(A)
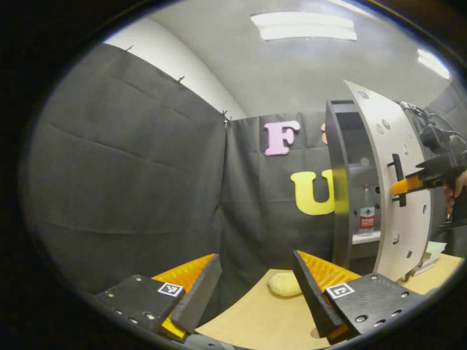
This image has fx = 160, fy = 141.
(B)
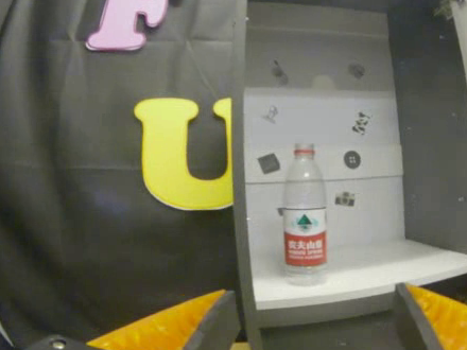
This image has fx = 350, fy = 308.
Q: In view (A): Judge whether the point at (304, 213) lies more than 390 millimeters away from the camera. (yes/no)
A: Yes
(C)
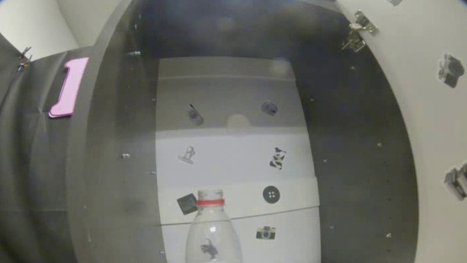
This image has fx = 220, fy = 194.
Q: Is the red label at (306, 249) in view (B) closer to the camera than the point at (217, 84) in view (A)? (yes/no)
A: Yes
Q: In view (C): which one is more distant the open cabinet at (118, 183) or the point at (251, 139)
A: point at (251, 139)
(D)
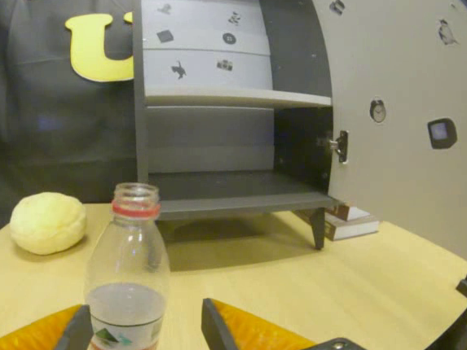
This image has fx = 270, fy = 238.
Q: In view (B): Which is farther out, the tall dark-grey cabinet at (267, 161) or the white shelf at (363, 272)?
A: tall dark-grey cabinet
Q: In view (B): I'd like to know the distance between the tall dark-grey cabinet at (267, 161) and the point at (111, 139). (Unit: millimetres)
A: 435
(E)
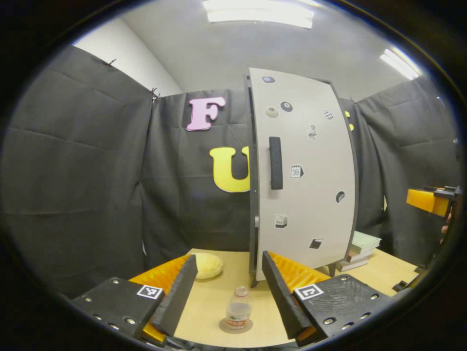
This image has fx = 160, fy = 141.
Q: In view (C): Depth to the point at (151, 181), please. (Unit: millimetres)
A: 373
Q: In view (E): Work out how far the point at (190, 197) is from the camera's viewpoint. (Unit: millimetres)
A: 999
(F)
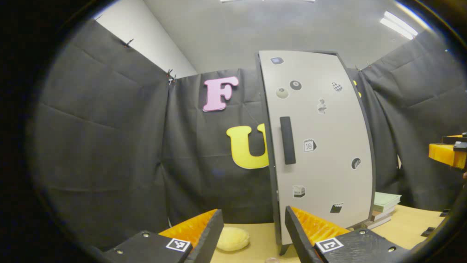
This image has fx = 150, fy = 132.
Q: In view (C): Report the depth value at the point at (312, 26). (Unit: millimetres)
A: 433
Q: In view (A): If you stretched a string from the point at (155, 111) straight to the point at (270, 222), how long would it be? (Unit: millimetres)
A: 1059
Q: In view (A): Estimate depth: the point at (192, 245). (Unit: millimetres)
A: 843
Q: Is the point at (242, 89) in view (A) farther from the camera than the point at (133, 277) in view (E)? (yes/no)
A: Yes
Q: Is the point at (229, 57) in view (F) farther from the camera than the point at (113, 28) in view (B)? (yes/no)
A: Yes
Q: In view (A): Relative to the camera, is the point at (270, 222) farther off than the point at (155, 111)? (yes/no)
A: Yes
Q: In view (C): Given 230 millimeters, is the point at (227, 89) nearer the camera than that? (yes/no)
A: No
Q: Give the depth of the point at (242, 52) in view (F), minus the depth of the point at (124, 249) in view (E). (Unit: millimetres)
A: 1548
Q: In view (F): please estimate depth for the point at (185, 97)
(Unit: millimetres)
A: 1211
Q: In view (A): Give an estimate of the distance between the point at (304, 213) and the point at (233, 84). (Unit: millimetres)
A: 2377
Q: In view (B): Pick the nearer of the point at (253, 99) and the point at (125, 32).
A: point at (253, 99)
